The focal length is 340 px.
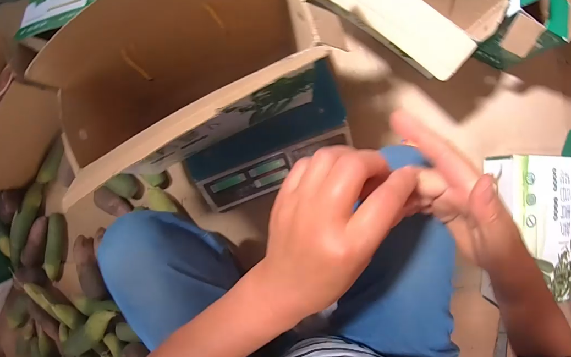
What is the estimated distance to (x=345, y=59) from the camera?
29.38 inches

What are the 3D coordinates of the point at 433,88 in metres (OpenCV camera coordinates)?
(0.341, -0.220, 0.725)

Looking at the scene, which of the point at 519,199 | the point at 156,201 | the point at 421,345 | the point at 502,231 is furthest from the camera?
the point at 156,201

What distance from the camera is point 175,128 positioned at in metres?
0.336

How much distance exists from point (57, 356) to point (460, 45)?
1271 mm

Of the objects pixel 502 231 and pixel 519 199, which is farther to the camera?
pixel 519 199

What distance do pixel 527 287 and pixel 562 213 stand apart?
55.7 cm

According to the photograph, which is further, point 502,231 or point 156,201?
point 156,201

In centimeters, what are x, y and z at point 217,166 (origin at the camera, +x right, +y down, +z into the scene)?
(-13.6, -2.6, 66.9)

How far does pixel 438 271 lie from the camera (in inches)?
11.88

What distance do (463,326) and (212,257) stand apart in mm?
743

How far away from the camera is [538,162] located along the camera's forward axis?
0.577 meters

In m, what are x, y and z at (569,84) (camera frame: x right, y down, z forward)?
(0.806, -0.307, 0.697)

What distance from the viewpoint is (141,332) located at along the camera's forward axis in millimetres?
352

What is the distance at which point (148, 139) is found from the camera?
34.9cm

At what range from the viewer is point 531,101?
710 mm

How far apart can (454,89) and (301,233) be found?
2.273 feet

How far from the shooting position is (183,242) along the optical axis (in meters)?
0.386

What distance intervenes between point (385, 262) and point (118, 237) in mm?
282

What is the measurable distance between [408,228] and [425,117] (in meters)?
0.530

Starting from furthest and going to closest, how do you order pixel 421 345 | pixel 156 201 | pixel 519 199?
pixel 156 201, pixel 519 199, pixel 421 345

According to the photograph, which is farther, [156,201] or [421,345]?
[156,201]

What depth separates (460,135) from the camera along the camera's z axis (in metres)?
0.731
